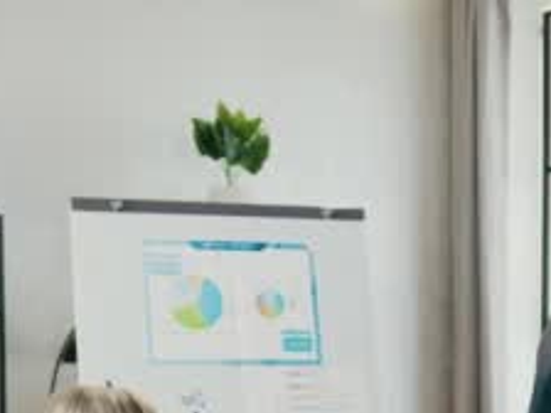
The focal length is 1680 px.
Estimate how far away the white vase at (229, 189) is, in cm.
522.7
